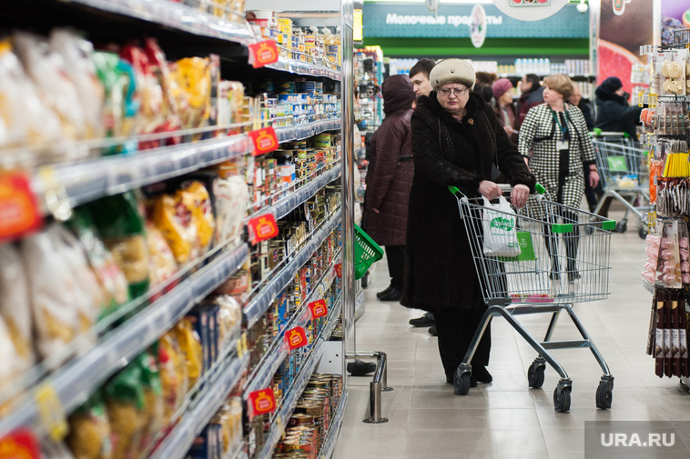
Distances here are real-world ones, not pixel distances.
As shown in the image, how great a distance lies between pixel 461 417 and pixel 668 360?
3.77ft

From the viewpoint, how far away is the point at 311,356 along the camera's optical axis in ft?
12.1

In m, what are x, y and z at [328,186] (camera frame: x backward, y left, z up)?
(-4.93, 0.10, 0.25)

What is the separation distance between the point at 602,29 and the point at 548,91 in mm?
7536

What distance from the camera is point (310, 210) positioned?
4.07m

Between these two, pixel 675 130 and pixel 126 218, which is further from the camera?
pixel 675 130

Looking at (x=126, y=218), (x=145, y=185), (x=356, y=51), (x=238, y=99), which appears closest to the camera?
(x=126, y=218)

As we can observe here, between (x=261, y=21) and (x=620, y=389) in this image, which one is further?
(x=620, y=389)

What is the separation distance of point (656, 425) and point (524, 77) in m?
7.22

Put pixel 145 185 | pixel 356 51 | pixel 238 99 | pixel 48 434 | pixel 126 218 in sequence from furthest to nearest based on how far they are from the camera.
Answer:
pixel 356 51 → pixel 238 99 → pixel 145 185 → pixel 126 218 → pixel 48 434

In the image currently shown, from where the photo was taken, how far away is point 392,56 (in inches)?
698

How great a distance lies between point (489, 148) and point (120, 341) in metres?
3.56

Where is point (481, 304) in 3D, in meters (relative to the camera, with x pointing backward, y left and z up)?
(-4.68, -0.74, -0.41)

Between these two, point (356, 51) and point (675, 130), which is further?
point (356, 51)

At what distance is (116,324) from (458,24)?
1647 cm

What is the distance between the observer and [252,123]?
2519 mm

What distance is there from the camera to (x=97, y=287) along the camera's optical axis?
133cm

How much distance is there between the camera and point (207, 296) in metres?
2.27

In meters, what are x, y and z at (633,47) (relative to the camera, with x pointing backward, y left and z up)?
(-13.55, -4.56, 2.88)

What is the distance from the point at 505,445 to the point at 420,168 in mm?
1503

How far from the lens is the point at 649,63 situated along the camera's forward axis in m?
4.82

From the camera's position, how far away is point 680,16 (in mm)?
11077

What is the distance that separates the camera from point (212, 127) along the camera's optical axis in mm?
2010
